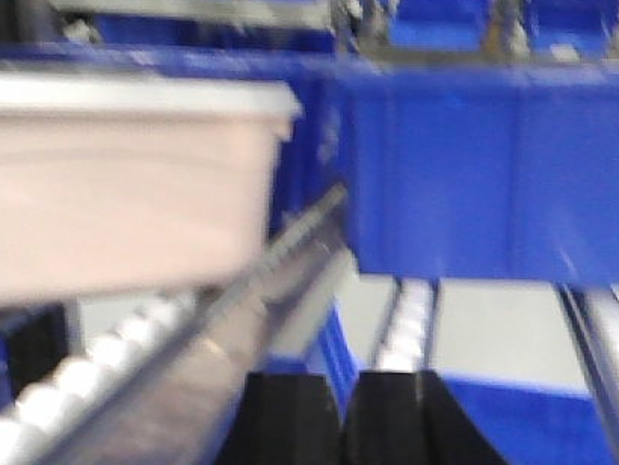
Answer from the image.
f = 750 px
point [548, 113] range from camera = 532 mm
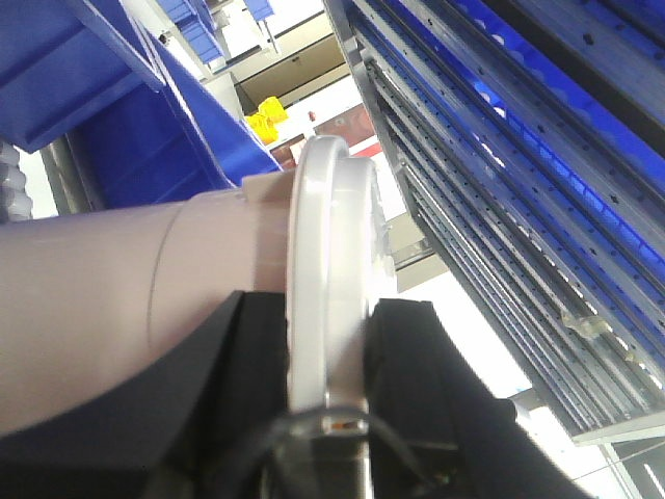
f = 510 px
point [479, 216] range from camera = 1014 mm
